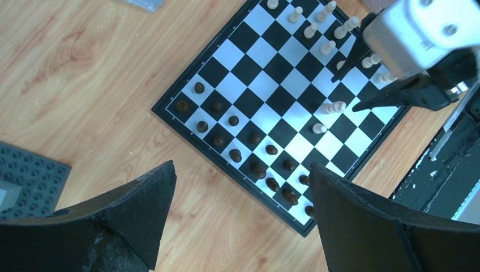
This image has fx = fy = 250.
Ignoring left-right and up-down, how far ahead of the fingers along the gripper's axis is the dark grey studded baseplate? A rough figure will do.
107mm
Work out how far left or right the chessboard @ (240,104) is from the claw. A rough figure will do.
5mm to the left
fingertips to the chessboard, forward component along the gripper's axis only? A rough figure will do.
197mm
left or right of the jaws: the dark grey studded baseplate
Left
